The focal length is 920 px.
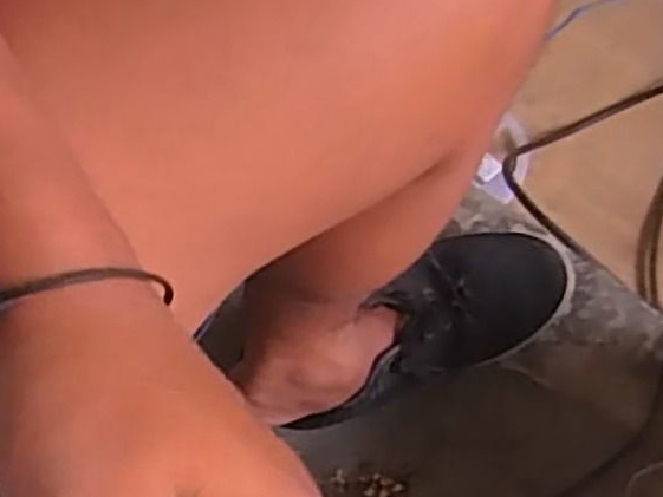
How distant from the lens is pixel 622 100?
942 mm

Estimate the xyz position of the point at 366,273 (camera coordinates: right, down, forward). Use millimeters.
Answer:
(17, 12, 432)

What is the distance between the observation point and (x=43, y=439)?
18.7cm

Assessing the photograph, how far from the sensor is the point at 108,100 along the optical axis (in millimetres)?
296

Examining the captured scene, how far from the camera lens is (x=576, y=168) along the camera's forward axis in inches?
36.04

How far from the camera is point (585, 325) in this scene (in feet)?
2.409

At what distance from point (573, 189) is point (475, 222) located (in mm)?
194

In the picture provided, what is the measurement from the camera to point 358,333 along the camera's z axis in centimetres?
64.4

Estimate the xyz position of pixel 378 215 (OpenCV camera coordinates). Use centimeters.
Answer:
(2.0, -1.3, 38.8)

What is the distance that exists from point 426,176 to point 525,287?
34.4cm

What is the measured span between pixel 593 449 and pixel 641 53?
17.87 inches

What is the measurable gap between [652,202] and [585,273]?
193 mm

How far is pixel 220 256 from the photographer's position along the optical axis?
0.335m

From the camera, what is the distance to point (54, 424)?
0.622 feet

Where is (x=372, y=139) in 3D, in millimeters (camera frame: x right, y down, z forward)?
(14, -35, 313)

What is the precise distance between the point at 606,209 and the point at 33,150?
2.477ft

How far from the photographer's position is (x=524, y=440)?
70.0 cm
